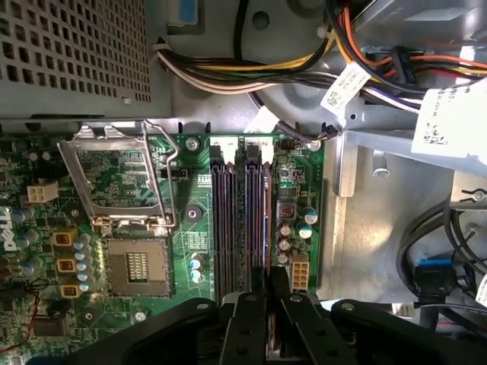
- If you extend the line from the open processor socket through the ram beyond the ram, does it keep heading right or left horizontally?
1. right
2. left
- 1
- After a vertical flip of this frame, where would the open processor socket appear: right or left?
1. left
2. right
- 1
